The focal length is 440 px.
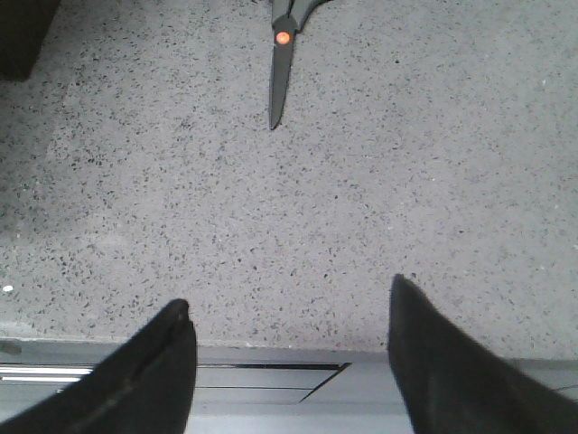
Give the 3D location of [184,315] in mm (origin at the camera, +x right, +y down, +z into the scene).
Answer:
(-23, 25, 103)

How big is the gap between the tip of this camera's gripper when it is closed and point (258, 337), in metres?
0.133

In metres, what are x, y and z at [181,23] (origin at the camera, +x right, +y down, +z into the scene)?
(-0.081, -0.142, 0.347)

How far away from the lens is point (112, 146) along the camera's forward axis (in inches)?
11.47

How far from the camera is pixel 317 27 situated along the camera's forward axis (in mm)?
356

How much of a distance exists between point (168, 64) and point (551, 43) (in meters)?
0.307

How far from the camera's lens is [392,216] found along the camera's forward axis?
283 millimetres

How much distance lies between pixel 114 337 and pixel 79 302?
0.029 m

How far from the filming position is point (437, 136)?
314 mm

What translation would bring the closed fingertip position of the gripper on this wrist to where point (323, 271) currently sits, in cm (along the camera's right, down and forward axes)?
(1.9, 0.7, 14.6)

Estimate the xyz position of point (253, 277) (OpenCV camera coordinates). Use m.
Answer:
(-0.019, 0.041, 0.258)

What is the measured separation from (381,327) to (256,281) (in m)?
0.075

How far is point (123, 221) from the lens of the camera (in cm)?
26.8

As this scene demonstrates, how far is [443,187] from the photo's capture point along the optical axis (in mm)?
295

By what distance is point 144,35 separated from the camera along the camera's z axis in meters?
0.338

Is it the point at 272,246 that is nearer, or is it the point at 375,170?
the point at 272,246

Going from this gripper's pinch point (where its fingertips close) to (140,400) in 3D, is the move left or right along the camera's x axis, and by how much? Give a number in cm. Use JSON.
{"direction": "left", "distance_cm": 2.8}

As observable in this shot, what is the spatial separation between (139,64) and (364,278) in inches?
8.62

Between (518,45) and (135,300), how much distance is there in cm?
34.6

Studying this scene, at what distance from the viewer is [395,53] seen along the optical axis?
34.9 cm

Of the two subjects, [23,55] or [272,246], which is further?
[23,55]

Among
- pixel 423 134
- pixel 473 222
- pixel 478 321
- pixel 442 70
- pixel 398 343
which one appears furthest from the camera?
pixel 442 70

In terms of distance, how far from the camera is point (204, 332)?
0.242 metres

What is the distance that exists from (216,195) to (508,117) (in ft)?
0.717

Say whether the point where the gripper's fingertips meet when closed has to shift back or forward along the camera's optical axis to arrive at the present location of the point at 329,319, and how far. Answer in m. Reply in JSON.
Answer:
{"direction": "forward", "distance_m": 0.133}

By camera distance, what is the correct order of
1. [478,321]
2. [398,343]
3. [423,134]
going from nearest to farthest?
[398,343] → [478,321] → [423,134]

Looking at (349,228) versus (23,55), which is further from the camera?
(23,55)
